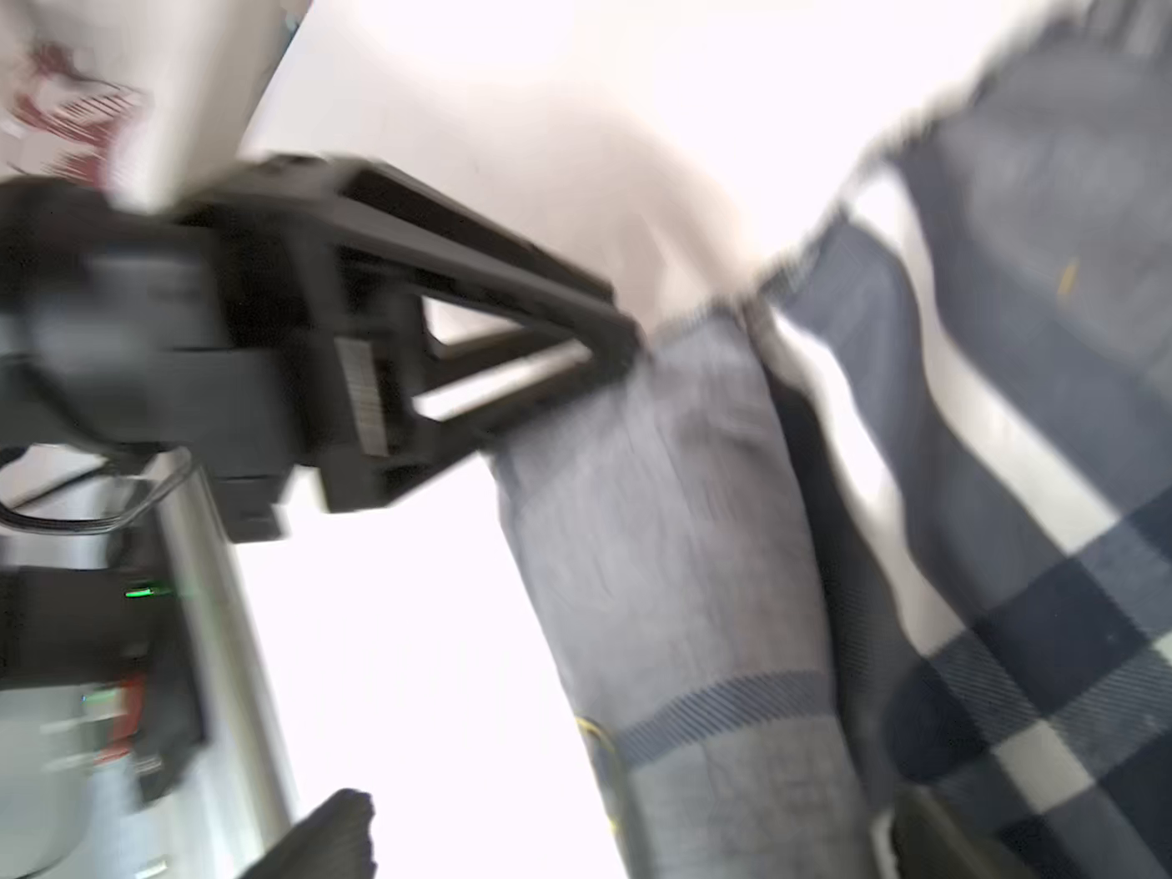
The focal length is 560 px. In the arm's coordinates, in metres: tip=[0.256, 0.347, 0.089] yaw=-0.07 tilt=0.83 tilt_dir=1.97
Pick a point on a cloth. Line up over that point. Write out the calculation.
Cloth: pixel (1091, 339)
Where the gripper would land: (742, 755)
Offset right in the picture ~ 0.093 m
Offset up in the picture ~ 0.096 m
Picture right, in the arm's axes = (cos(yaw), sin(yaw)) = (cos(-0.07), sin(-0.07)) = (0.998, -0.070)
Picture up, in the arm's axes = (-sin(yaw), cos(yaw)) = (0.070, 0.998)
Move = offset right * picture right + offset up * picture up = 0.093 * (0.998, -0.070) + 0.096 * (0.070, 0.998) = (0.100, 0.089) m
Target = tip + move = (0.256, 0.347) + (0.100, 0.089) = (0.356, 0.436) m
Distance to move = sqrt(0.100**2 + 0.089**2) = 0.134 m
Lined up before moving (within 0.02 m)? 0.134 >= 0.02, so no
